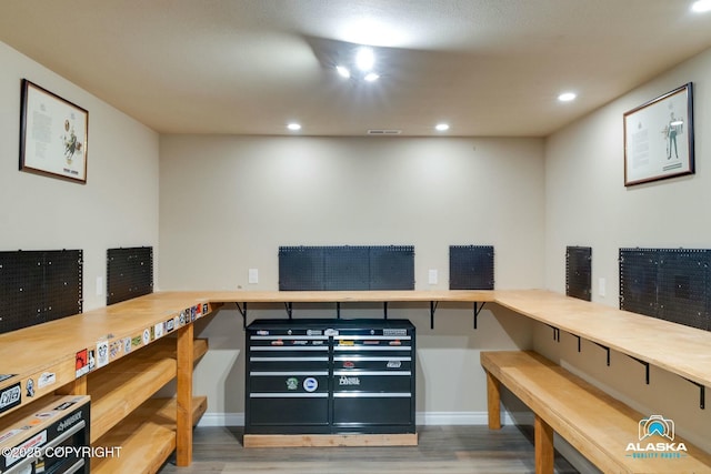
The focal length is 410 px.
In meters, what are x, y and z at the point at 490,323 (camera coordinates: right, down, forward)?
(1.24, 0.80, 3.72)

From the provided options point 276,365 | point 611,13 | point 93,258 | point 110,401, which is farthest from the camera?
point 276,365

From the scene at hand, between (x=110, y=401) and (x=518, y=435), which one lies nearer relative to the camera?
(x=110, y=401)

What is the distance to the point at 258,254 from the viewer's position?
3680 millimetres

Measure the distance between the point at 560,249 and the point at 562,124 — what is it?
1035mm

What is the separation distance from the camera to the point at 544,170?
12.2ft

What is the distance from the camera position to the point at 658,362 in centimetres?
154

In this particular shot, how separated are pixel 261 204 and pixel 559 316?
2.55 metres

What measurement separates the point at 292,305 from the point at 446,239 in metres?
1.53

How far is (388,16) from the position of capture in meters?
1.70

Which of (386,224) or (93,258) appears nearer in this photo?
(93,258)

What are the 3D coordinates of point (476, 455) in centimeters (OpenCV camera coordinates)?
(93, 169, 313)

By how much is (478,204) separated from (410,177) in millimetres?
675

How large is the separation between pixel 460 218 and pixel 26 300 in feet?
10.4

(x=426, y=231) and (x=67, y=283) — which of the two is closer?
(x=67, y=283)

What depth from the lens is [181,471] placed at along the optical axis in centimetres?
292

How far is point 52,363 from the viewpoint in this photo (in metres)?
1.48

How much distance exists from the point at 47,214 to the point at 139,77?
95 cm

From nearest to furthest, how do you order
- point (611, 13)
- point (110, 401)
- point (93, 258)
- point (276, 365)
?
point (611, 13) < point (110, 401) < point (93, 258) < point (276, 365)

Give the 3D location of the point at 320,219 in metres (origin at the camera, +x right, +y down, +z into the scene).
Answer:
(-0.32, -0.16, 3.70)

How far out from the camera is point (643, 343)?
1774 mm

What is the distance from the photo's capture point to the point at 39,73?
2.22 meters

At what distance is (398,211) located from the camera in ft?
12.2
